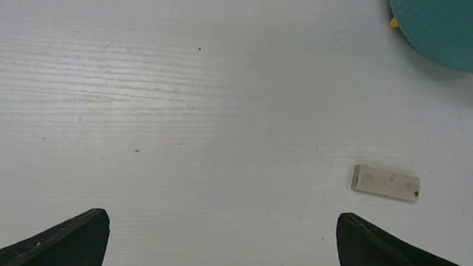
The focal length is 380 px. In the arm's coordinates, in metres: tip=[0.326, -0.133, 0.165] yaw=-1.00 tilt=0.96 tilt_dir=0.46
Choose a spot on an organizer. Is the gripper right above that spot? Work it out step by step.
Organizer: at (431, 14)
Where the gripper would land: (197, 209)
Error right in the image ≈ 0.158 m
Error up in the image ≈ 0.139 m
Image right, in the arm's axes = (cos(yaw), sin(yaw)) = (cos(-1.00), sin(-1.00)) = (0.540, -0.841)
Image up, in the arm's axes = (-sin(yaw), cos(yaw)) = (0.841, 0.540)
Move = error right · image right + error up · image up = 0.158 · (0.540, -0.841) + 0.139 · (0.841, 0.540) = (0.202, -0.058) m
Target = tip + move = (0.326, -0.133) + (0.202, -0.058) = (0.528, -0.191) m
Length of the move = √(0.202² + (-0.058)²) = 0.210 m
Lined up (within 0.02 m)? 0.210 ≥ 0.02, so no
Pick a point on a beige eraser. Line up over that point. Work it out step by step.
Beige eraser: at (385, 182)
Where the gripper would land: (197, 209)
Error right in the image ≈ 0.150 m
Error up in the image ≈ 0.023 m
Image right, in the arm's axes = (cos(yaw), sin(yaw)) = (cos(-1.00), sin(-1.00)) = (0.540, -0.841)
Image up, in the arm's axes = (-sin(yaw), cos(yaw)) = (0.841, 0.540)
Move = error right · image right + error up · image up = 0.150 · (0.540, -0.841) + 0.023 · (0.841, 0.540) = (0.100, -0.114) m
Target = tip + move = (0.326, -0.133) + (0.100, -0.114) = (0.426, -0.247) m
Length of the move = √(0.100² + (-0.114)²) = 0.152 m
Lined up to begin with (within 0.02 m)? 0.152 ≥ 0.02, so no
